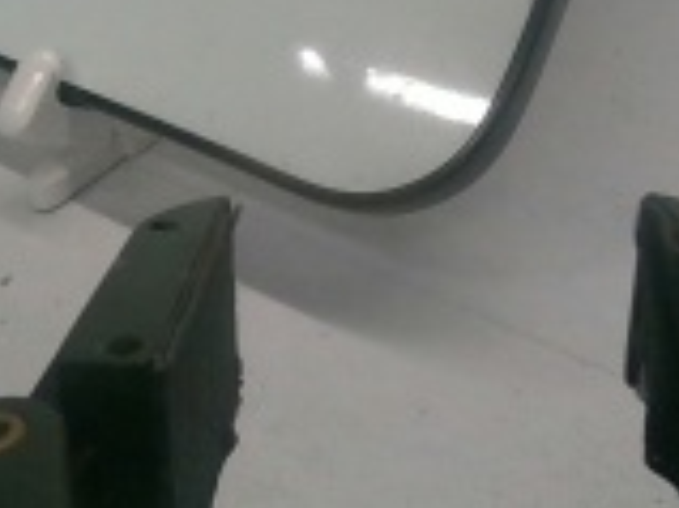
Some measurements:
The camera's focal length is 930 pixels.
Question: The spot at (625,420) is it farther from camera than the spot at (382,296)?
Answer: no

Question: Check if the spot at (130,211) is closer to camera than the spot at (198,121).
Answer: no

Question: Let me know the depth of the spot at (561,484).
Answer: Somewhere near 17.1 cm.

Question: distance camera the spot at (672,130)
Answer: Somewhere near 23.9 cm.

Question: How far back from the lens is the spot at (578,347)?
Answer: It's roughly 19.2 cm from the lens.

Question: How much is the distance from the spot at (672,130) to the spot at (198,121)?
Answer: Around 12.3 cm, point to point.

